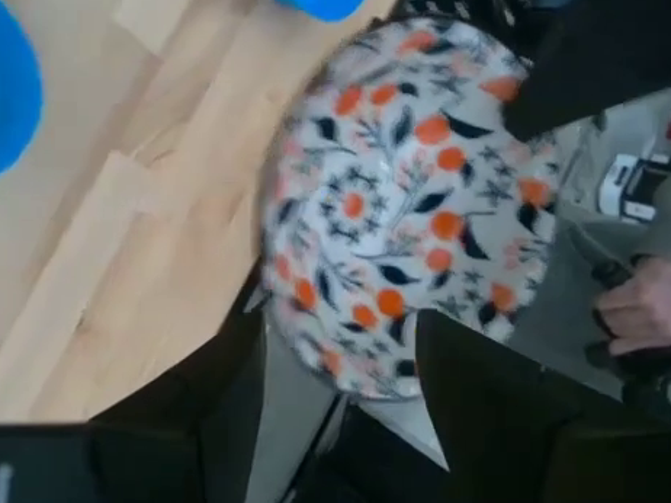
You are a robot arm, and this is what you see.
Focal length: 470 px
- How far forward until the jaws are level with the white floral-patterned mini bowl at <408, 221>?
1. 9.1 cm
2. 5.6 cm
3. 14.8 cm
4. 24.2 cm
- 1. 9.1 cm
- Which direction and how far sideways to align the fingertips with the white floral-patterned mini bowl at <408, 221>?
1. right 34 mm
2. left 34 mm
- 1. right 34 mm
